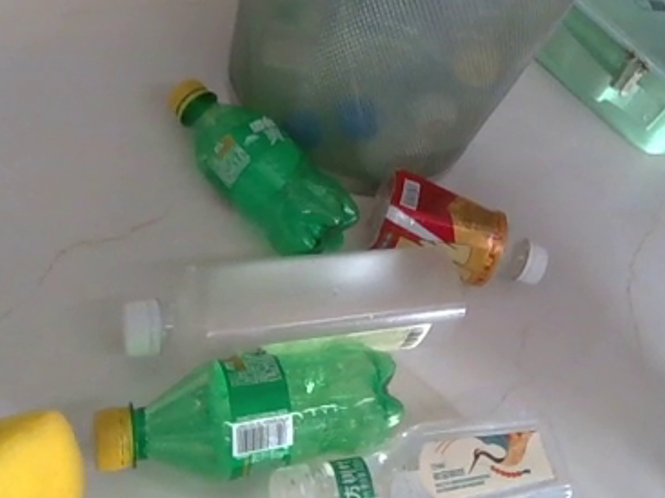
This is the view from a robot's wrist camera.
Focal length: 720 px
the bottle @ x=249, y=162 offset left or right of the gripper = left 12 cm
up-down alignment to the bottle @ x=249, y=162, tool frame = down 12 cm
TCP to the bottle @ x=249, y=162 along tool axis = 36 cm
